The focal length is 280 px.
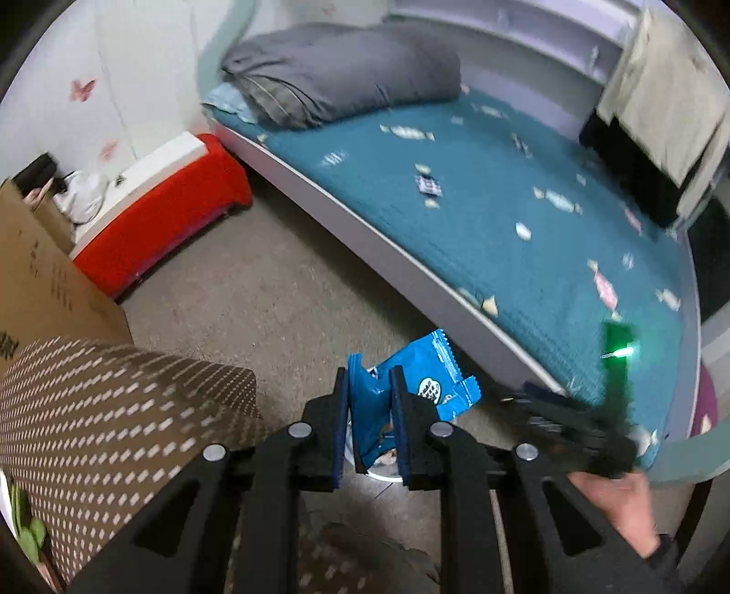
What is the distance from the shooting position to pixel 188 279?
0.960 m

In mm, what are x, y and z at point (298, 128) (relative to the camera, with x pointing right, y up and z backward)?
(-210, 540, -718)

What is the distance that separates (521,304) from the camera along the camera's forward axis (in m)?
0.450

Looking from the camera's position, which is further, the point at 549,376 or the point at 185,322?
the point at 185,322

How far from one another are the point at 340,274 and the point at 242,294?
0.363 meters

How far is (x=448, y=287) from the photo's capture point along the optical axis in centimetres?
49.9

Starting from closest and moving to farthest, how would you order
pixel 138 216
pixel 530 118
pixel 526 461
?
pixel 526 461 < pixel 138 216 < pixel 530 118

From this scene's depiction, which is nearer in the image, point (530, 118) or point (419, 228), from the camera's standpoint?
point (419, 228)

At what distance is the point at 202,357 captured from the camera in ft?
2.688

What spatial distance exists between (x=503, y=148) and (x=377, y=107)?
454 millimetres

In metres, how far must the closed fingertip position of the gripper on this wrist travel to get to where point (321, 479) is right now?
0.071

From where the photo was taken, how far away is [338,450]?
72mm

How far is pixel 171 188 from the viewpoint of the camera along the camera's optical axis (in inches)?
30.69

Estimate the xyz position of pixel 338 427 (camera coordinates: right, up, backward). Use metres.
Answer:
(-0.009, -0.038, -0.080)

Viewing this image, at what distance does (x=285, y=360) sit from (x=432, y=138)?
82.7 centimetres

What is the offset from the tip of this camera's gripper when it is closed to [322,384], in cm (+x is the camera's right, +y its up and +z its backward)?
(-13.2, -20.2, -67.1)

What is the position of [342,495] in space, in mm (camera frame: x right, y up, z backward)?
(-67, -525, -640)

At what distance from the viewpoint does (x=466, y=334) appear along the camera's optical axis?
0.533m

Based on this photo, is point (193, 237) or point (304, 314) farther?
point (193, 237)

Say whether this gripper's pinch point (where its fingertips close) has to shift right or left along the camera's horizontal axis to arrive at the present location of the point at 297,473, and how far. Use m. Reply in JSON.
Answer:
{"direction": "left", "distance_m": 0.018}

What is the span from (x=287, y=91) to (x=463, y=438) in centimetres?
88.2

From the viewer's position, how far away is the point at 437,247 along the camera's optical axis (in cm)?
51.2

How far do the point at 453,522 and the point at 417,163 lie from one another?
0.747m

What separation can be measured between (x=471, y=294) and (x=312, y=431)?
44.9 cm

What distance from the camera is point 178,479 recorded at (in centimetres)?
4.8

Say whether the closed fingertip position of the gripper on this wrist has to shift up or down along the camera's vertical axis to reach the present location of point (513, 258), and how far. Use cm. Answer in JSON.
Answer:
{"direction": "up", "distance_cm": 12.7}

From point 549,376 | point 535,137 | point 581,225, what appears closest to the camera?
point 549,376
